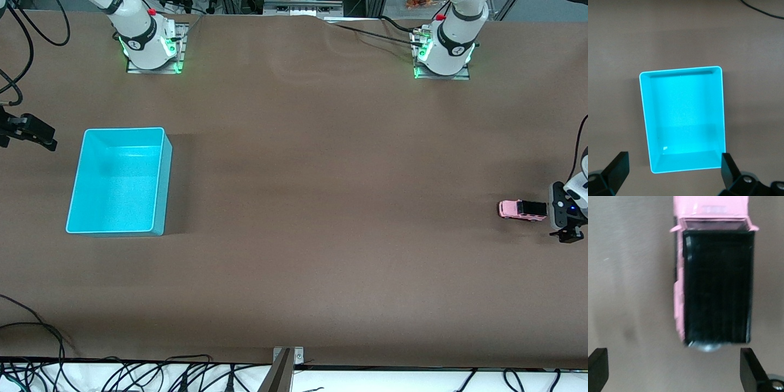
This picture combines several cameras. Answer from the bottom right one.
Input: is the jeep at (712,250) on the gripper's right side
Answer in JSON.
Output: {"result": true}
